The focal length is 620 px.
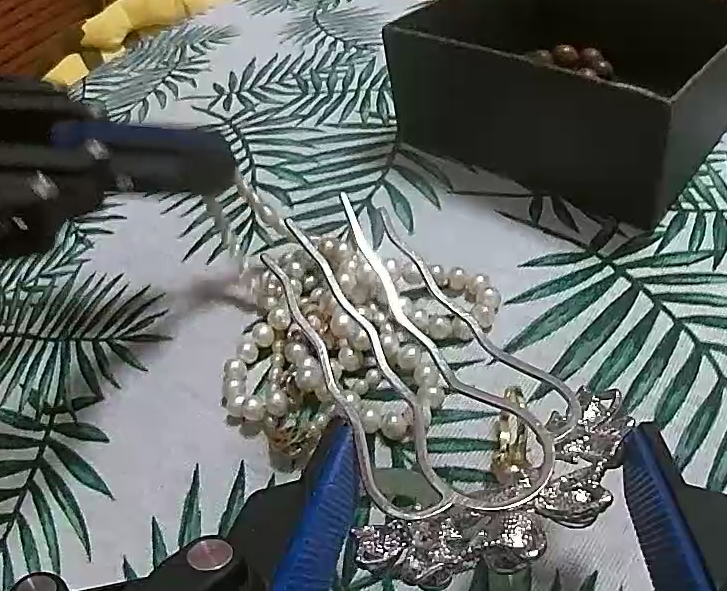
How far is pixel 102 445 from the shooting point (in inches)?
7.42

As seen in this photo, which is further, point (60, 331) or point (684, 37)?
point (684, 37)

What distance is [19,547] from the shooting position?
0.543 feet

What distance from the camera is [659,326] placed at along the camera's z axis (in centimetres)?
17.9

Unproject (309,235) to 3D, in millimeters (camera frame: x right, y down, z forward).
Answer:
(-21, -23, 238)

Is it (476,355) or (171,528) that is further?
(476,355)

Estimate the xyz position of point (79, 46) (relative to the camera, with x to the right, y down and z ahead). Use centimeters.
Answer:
(-37.9, -30.8, 68.7)

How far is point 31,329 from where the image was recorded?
0.235 metres

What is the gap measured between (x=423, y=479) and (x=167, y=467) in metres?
0.079

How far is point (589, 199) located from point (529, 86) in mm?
49

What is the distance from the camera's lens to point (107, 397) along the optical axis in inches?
7.97

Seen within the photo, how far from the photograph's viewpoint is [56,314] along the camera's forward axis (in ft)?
0.784

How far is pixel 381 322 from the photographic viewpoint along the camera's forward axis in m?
0.195

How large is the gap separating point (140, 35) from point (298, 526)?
781 millimetres

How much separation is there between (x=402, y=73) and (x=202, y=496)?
0.593 ft

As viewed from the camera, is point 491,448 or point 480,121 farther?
point 480,121

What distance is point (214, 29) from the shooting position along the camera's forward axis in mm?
444

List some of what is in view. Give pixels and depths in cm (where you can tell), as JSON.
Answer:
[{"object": "gold ring", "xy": [511, 441]}, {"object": "silver hair comb", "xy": [486, 491]}, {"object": "black box", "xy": [576, 81], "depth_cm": 18.8}, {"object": "yellow soft toy", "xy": [166, 1], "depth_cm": 69.7}]
